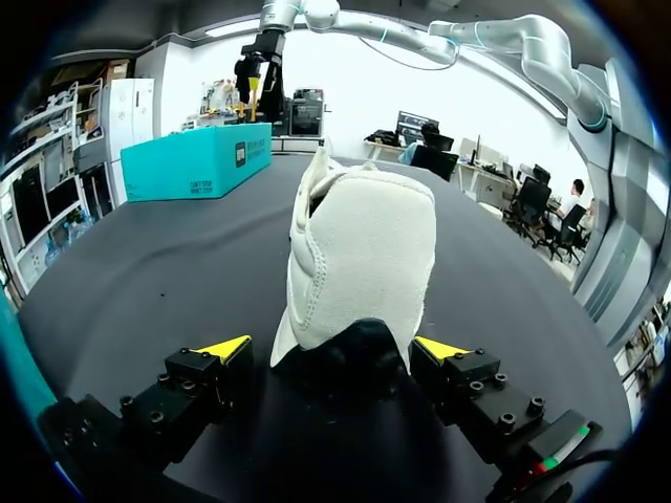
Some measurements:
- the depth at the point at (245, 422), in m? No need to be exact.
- 0.09 metres
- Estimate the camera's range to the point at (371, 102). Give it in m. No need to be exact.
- 2.40 metres
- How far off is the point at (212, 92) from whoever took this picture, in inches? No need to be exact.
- 89 inches
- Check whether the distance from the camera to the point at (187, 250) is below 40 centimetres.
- yes
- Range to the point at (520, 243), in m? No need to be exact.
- 0.35 metres
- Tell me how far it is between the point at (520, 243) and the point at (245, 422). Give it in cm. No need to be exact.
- 54 centimetres
